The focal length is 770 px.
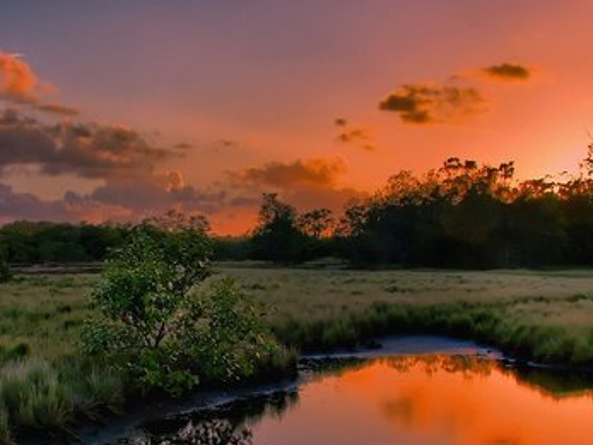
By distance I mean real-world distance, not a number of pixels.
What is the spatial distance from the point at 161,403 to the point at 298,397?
395 centimetres

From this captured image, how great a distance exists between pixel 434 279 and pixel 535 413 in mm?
46740

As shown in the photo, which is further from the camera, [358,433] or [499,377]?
[499,377]

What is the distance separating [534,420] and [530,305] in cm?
2055

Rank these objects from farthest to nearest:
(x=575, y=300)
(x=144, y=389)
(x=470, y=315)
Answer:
1. (x=575, y=300)
2. (x=470, y=315)
3. (x=144, y=389)

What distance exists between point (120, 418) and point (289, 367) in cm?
741

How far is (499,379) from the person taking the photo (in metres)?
23.5

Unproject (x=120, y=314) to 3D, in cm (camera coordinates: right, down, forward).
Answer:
(-426, 221, 1835)

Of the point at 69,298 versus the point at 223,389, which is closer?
the point at 223,389

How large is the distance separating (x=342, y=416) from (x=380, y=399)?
8.10ft

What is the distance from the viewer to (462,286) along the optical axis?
53013 mm

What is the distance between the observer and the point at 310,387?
21.2 metres

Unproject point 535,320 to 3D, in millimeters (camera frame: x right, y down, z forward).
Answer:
(9199, 3834, 30320)

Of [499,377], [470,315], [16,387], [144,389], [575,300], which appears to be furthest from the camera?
[575,300]

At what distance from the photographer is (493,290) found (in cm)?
4831

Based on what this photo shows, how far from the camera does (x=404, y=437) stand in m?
15.9

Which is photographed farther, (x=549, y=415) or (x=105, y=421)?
(x=549, y=415)

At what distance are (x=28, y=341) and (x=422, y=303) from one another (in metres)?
21.9

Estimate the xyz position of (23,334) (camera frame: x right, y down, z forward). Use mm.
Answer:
(-8116, 3323, 22324)

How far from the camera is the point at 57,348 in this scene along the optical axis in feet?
63.0

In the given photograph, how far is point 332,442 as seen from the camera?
15.3 m

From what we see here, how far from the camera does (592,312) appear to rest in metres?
32.5

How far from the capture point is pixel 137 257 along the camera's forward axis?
19.0 metres
